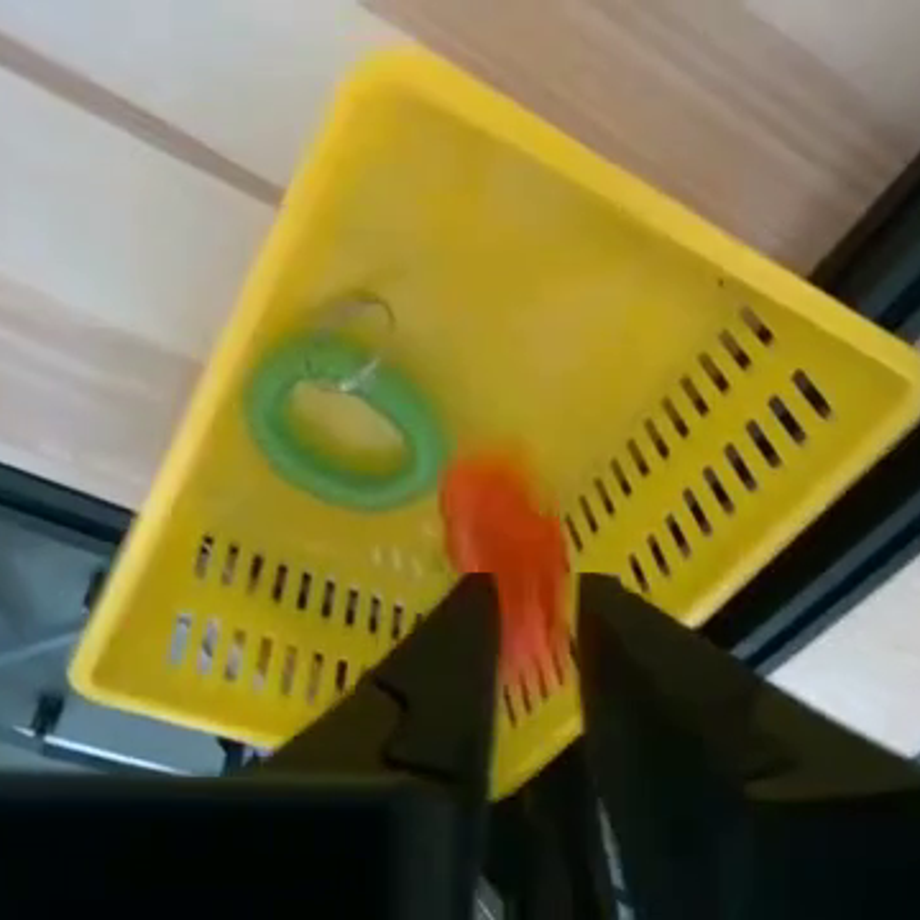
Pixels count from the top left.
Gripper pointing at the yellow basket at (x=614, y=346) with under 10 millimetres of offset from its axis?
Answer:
nope
